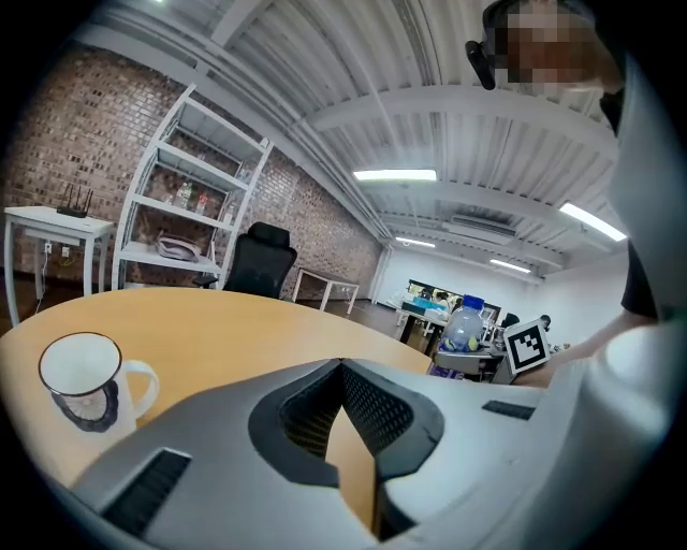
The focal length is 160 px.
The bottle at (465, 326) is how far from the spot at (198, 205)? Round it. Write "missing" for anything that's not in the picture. 6 ft
